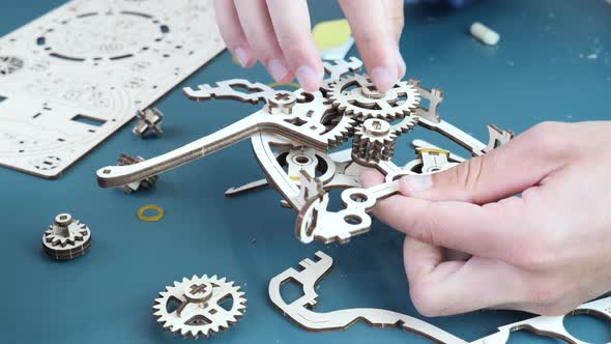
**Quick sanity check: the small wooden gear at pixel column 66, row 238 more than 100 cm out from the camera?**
No.

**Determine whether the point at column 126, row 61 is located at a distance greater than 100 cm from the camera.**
No.

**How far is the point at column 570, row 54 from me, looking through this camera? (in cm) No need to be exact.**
Roughly 69 cm.

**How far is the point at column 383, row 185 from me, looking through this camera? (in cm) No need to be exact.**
Roughly 48 cm.

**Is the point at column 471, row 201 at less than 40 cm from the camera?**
No.

